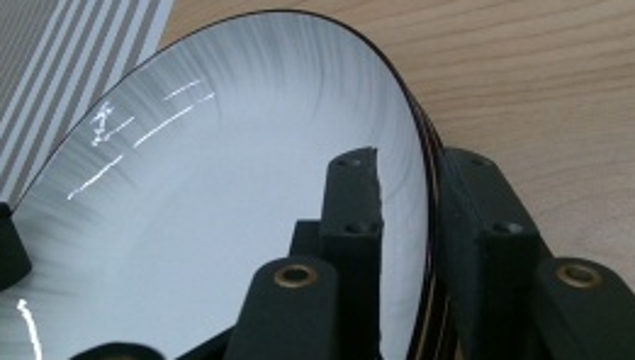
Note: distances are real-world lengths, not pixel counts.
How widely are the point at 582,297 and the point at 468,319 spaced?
19 millimetres

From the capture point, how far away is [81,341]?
0.662 feet

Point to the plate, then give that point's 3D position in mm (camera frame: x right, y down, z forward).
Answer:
(215, 234), at (-36, 19, 193)

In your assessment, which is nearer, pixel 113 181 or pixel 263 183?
pixel 263 183

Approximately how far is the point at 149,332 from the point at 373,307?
136 millimetres

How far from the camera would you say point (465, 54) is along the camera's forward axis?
185 millimetres

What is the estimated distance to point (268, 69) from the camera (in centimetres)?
18.6

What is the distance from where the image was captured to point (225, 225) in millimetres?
192

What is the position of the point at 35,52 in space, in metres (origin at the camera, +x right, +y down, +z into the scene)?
(-0.209, -0.096, 0.409)

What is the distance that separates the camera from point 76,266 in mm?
213

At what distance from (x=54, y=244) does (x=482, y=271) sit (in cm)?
18.7

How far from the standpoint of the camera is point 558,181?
14.7 cm

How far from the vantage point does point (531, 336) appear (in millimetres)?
71

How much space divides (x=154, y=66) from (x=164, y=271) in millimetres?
76

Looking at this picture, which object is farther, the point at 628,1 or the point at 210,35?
the point at 210,35

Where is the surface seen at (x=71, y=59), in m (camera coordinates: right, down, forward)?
(-0.164, -0.081, 0.367)

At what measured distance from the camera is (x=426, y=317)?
88 millimetres

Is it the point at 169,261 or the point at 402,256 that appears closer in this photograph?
the point at 402,256
